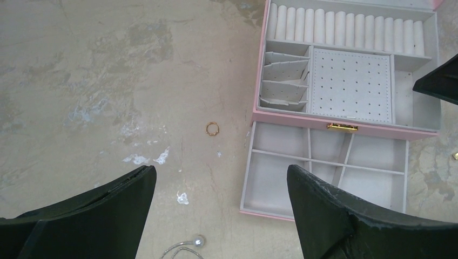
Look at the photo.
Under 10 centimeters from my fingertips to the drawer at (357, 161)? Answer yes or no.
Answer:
No
